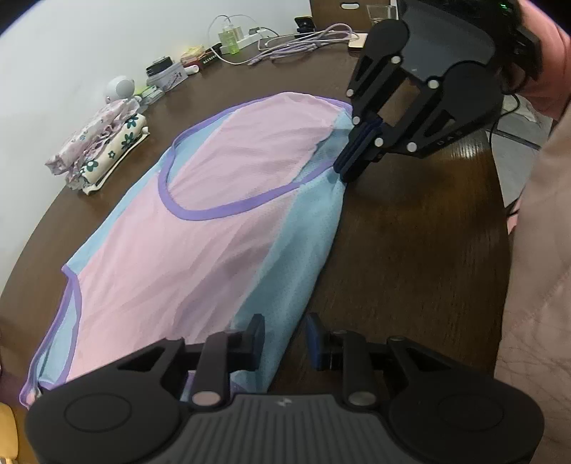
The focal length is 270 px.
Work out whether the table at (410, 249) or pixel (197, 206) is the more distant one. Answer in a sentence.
It's pixel (197, 206).

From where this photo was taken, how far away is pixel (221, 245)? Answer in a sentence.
It's about 22.0 centimetres away.

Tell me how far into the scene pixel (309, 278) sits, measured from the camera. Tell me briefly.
Depth: 18.8 centimetres.

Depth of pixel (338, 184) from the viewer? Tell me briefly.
22.7 centimetres.

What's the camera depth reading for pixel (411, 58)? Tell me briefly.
13.7 centimetres.

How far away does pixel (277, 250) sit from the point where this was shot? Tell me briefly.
Looks like 20.4 centimetres.

